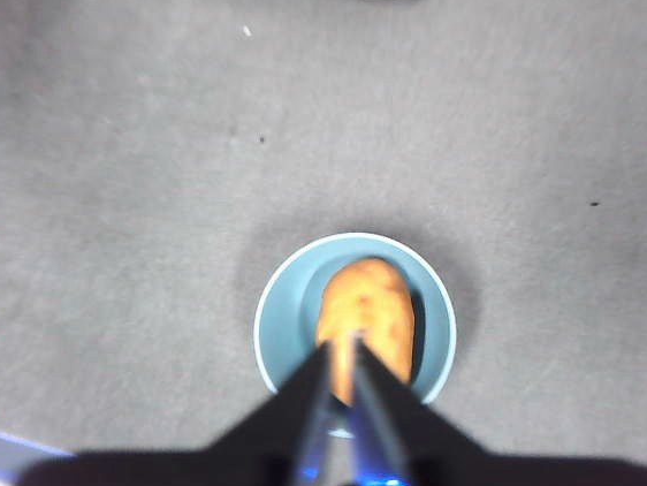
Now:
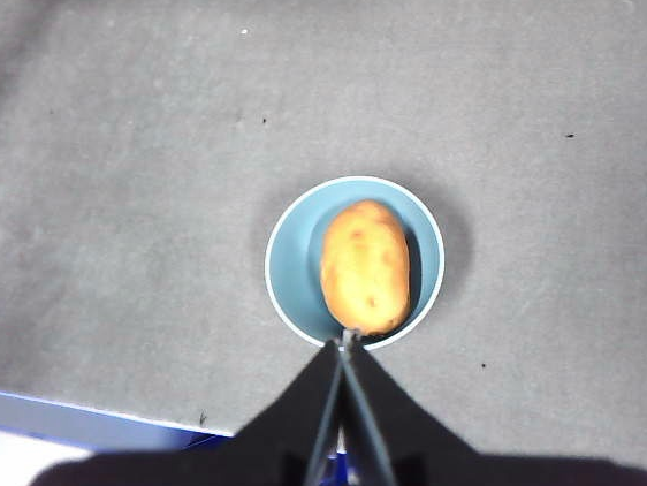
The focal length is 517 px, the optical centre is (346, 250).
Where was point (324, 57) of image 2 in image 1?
[335, 74]
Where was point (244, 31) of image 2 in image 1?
[246, 30]
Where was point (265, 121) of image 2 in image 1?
[263, 140]
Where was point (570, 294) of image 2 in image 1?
[577, 379]
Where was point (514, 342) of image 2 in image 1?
[513, 425]
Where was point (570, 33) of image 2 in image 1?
[607, 87]
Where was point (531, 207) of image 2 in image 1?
[545, 278]
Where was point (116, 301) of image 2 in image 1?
[78, 329]
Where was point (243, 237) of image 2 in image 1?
[228, 272]
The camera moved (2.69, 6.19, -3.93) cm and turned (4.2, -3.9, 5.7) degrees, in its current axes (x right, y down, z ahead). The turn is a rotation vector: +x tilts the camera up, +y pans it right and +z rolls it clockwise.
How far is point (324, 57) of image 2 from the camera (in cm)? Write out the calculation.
In image 1: (335, 74)
Lens distortion: small
With the camera's turn undone = (335, 74) rotated by (-4.2, 3.9, -5.7) degrees = (355, 115)
Shift in y = 115 - 57 = 58 px
Pixels from centre = 115 - 250 = -135 px
Depth = (focal length × move down - pixels from centre × move ahead) / shift = (517 × 6.19 - (-135) × (-3.93)) / 58 = (3200.23 - 530.55) / 58 = 2669.68 / 58 = 46.0 cm
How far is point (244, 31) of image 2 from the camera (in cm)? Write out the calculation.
In image 1: (246, 30)
Lens distortion: small
With the camera's turn undone = (246, 30) rotated by (-4.2, 3.9, -5.7) degrees = (266, 84)
Shift in y = 84 - 31 = 53 px
Pixels from centre = 84 - 250 = -166 px
Depth = (focal length × move down - pixels from centre × move ahead) / shift = (517 × 6.19 - (-166) × (-3.93)) / 53 = (3200.23 - 652.38) / 53 = 2547.85 / 53 = 48.1 cm
